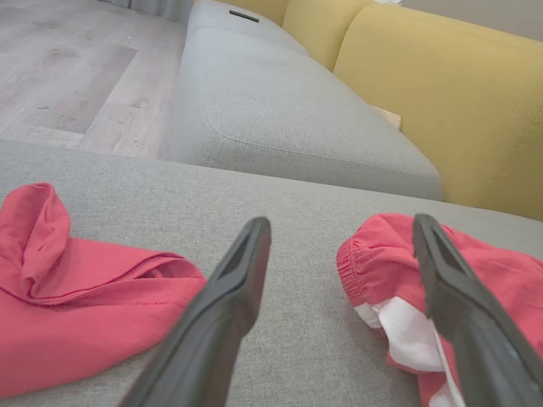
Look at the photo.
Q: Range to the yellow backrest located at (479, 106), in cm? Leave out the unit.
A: 77
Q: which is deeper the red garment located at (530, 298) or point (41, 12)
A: point (41, 12)
